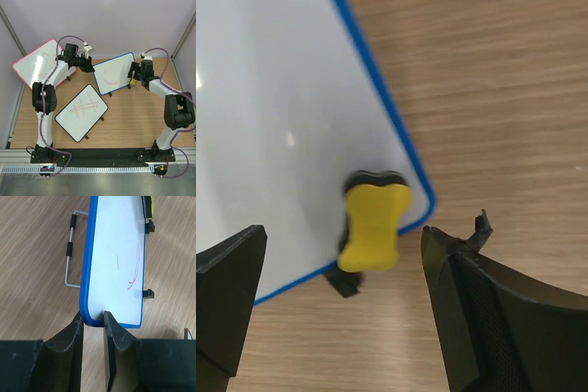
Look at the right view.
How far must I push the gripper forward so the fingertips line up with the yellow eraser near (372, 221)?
3.2 cm
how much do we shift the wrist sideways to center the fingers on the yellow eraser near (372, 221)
1.8 cm to the right
